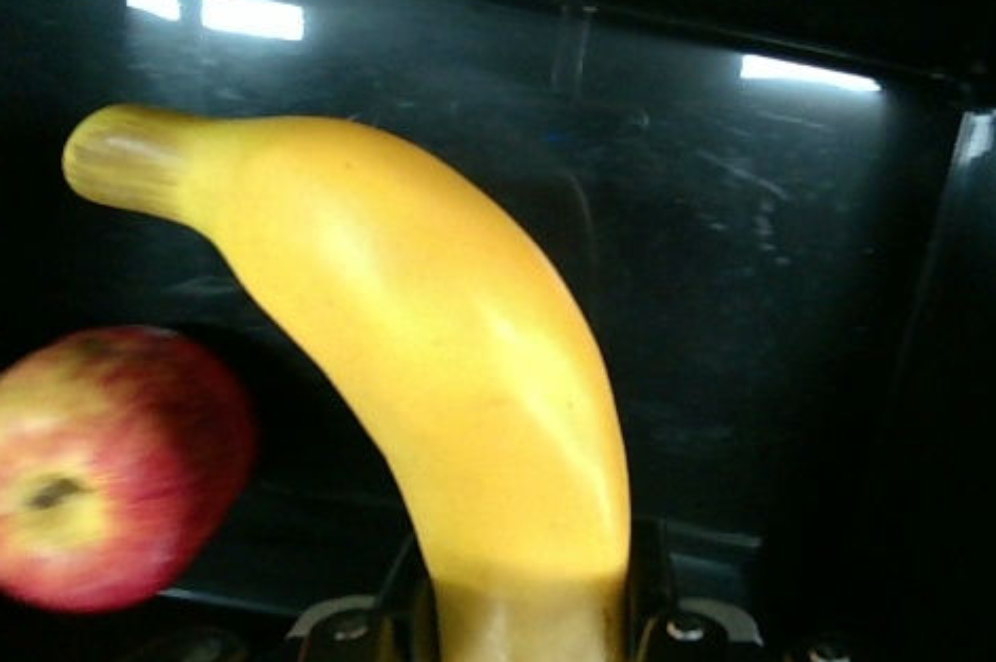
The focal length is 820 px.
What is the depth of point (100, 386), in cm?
20.6
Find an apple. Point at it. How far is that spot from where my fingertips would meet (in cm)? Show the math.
Where the fingertips would meet: at (537, 594), depth ≈ 16.4 cm
Apple: at (87, 469), depth ≈ 20.0 cm
Forward = object depth − fingertip depth = 20.0 − 16.4 = 3.6 cm
Right of the fingertips ≈ -11.3 cm
Down from the fingertips ≈ -1.7 cm
Total distance = √(forward² + right² + down²) = √(3.6² + (-11.3)² + (-1.7)²) = 12.0 cm
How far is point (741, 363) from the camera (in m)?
0.264
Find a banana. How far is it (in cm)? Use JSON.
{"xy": [433, 382], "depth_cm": 12.5}
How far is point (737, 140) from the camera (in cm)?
24.9
